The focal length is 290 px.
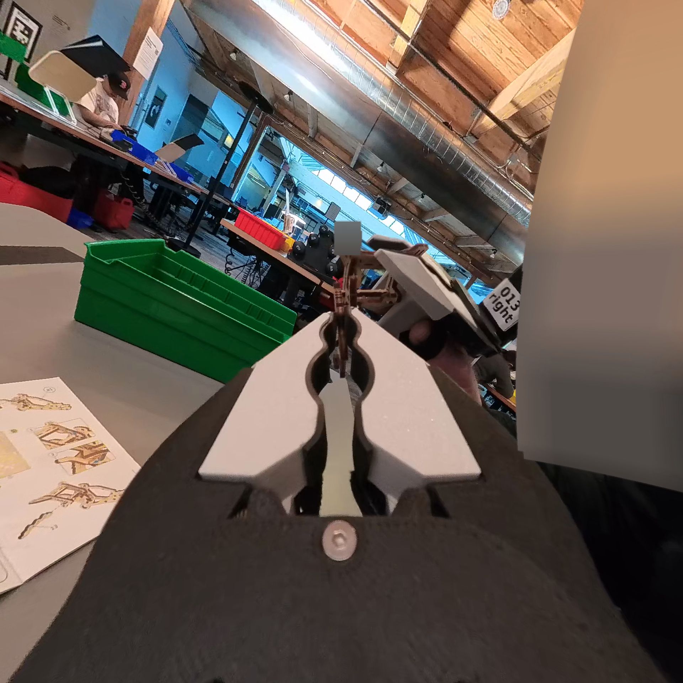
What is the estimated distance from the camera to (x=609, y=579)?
0.275 m

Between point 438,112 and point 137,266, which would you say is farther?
point 438,112

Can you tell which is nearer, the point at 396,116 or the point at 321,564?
the point at 321,564

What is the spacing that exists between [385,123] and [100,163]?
322.0cm

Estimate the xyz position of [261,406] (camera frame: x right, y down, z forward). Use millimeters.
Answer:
(-23, 18, 80)

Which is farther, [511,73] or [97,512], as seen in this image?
[511,73]

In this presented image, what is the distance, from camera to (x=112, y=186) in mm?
3011

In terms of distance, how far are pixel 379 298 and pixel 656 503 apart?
34.4cm

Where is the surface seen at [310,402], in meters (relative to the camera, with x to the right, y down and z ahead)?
(-0.009, 0.017, 0.081)

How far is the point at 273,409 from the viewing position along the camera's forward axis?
3.11 inches

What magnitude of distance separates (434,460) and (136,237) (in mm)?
3871

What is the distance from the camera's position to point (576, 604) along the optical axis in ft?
0.148

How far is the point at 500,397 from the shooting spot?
10.806 feet

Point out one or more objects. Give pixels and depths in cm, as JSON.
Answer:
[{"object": "brown wooden model assembly", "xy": [347, 292], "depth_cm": 15.8}, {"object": "grey table", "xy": [40, 332], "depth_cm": 31.6}, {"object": "instruction sheet", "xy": [48, 462], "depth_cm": 21.2}, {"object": "green bin", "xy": [177, 295], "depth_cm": 35.9}]

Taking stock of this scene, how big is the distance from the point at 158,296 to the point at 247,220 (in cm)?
143.9

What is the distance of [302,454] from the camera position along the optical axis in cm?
6.8

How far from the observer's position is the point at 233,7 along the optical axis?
10.924ft

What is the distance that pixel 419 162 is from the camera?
3.907 m
